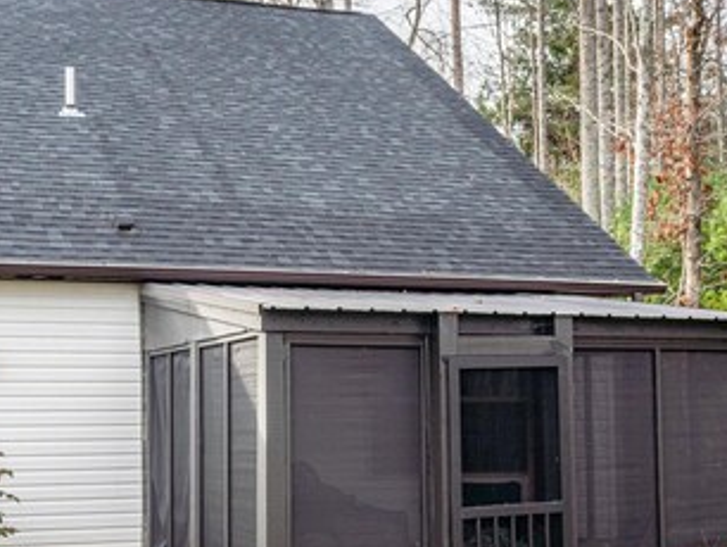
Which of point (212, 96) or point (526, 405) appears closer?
point (526, 405)

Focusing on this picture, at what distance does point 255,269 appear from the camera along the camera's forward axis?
878 cm

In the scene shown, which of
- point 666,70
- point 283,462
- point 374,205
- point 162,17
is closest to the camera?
point 283,462

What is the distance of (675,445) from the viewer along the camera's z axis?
7832 mm

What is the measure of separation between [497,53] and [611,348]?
18.2 meters

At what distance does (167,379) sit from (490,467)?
2.63 meters

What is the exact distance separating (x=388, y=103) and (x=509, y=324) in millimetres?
5793

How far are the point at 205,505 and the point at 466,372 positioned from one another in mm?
2041

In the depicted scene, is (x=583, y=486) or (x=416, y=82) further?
(x=416, y=82)

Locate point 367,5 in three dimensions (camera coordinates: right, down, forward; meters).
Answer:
(0.03, -5.48, 22.22)

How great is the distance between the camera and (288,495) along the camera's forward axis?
6.39 meters

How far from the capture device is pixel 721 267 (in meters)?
14.9

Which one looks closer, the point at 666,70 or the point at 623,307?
the point at 623,307

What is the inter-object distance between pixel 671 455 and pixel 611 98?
15.3 meters

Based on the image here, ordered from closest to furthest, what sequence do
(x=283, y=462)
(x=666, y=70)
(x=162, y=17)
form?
1. (x=283, y=462)
2. (x=162, y=17)
3. (x=666, y=70)

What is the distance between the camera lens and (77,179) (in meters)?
9.23

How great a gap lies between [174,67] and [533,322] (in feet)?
20.3

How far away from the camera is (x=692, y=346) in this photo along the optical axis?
7.96m

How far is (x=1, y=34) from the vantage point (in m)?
11.3

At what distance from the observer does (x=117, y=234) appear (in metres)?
8.69

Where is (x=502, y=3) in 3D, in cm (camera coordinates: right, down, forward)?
(294, -580, 2368)

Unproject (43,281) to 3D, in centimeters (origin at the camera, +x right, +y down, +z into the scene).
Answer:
(-258, 6, 828)

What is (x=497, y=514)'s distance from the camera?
6.86 m
